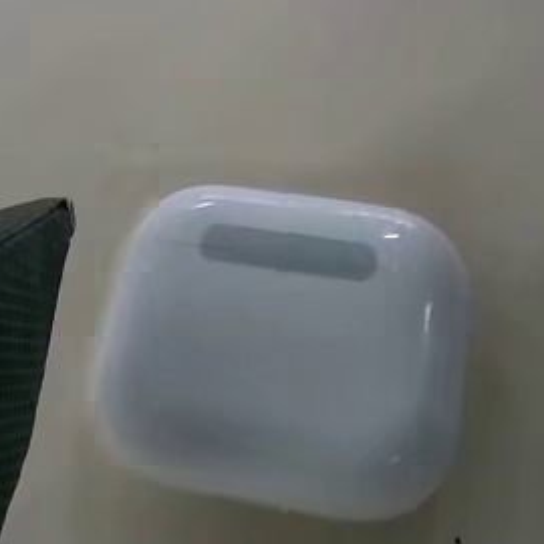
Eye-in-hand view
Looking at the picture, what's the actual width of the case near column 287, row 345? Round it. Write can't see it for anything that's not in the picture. 6 centimeters
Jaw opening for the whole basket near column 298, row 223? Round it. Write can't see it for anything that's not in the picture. can't see it
